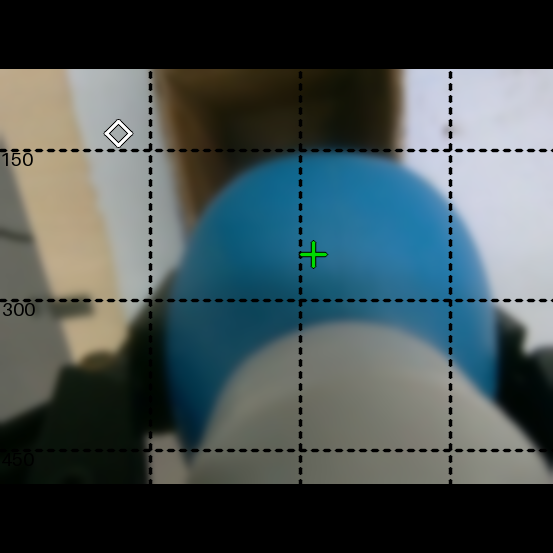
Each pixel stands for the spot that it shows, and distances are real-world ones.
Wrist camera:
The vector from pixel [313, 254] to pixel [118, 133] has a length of 308 millimeters.
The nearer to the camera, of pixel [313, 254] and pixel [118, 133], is pixel [313, 254].
